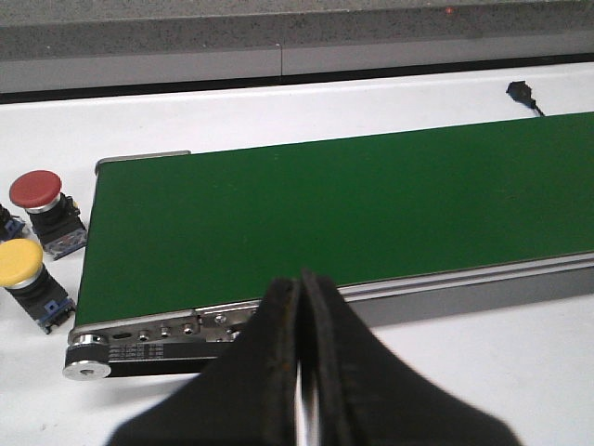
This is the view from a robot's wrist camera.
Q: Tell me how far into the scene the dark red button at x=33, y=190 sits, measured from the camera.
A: Looking through the camera, the dark red button at x=33, y=190 is about 0.360 m away.
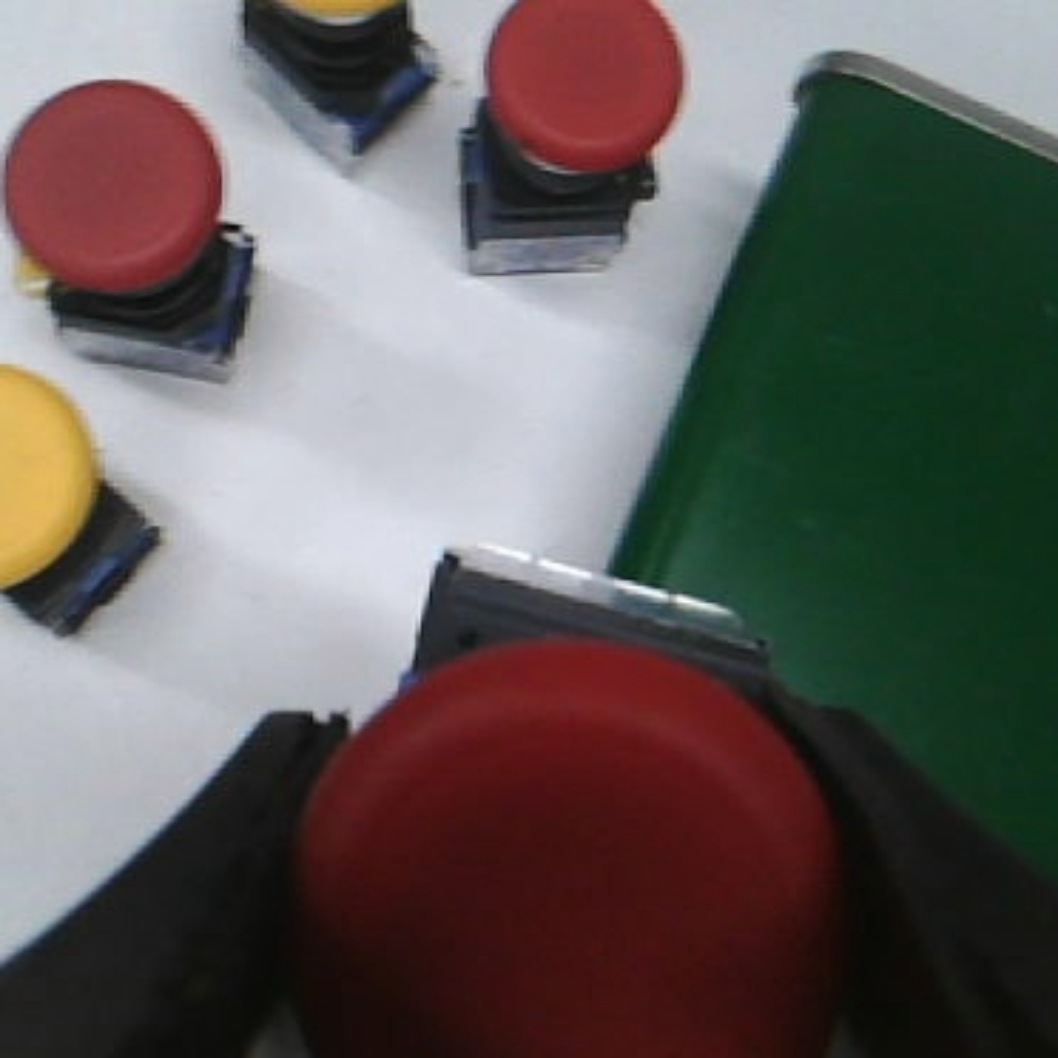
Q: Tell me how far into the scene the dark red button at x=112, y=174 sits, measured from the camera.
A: Looking through the camera, the dark red button at x=112, y=174 is about 0.245 m away.
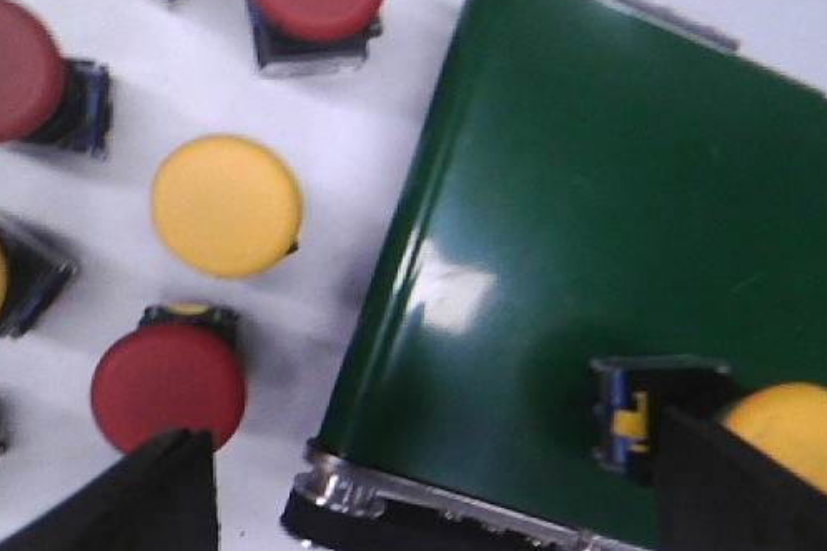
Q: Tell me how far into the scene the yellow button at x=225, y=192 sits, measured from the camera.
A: Looking through the camera, the yellow button at x=225, y=192 is about 0.211 m away.
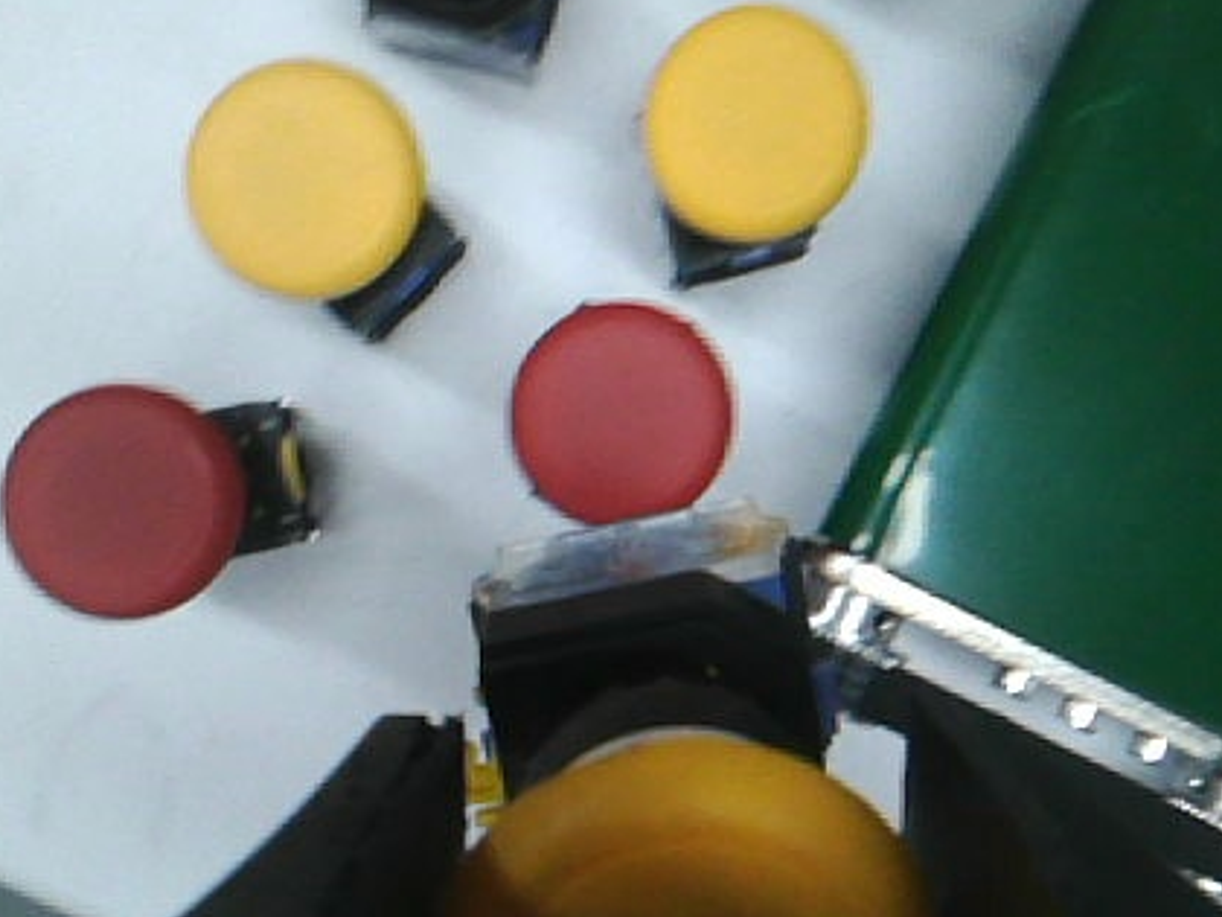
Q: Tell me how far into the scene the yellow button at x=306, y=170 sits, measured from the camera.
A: Looking through the camera, the yellow button at x=306, y=170 is about 0.234 m away.
